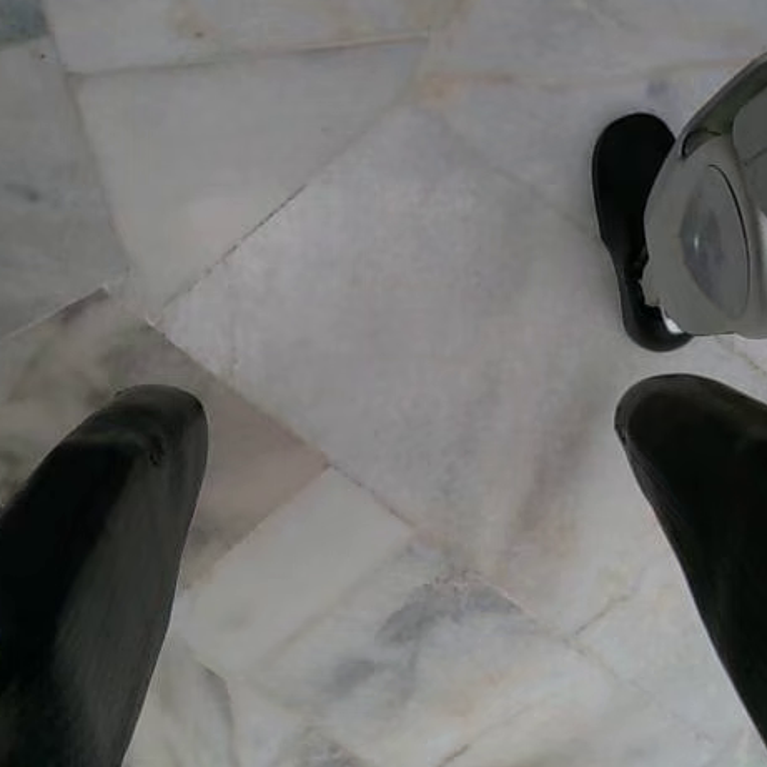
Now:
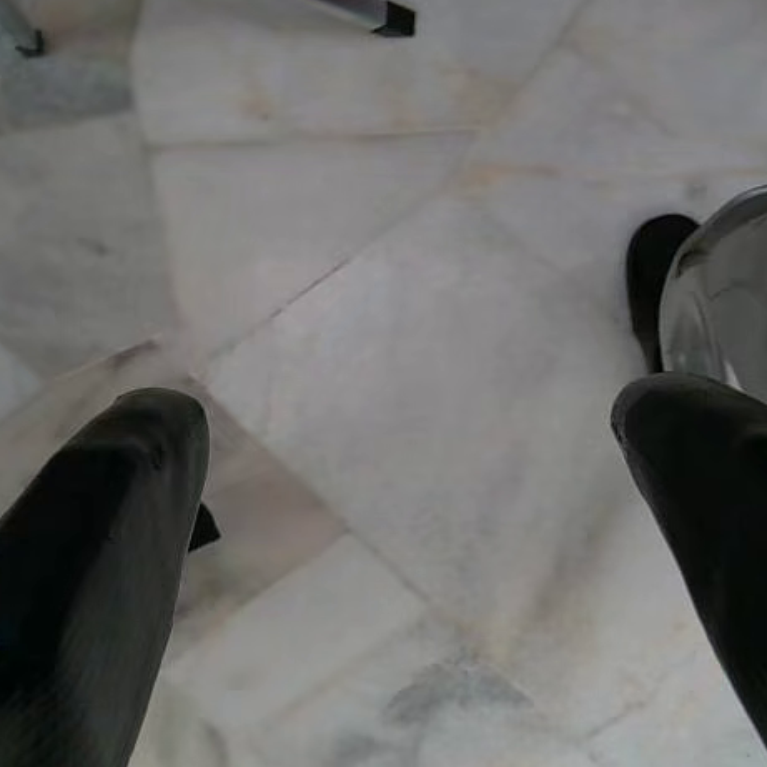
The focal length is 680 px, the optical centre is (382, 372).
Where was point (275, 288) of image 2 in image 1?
[228, 223]
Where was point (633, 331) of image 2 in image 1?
[601, 239]
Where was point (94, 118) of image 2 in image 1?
[4, 49]
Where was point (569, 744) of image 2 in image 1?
[559, 643]
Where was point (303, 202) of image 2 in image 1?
[249, 127]
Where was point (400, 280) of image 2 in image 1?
[359, 204]
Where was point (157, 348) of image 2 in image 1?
[108, 297]
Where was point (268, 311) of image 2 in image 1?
[223, 248]
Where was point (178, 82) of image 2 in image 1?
[96, 1]
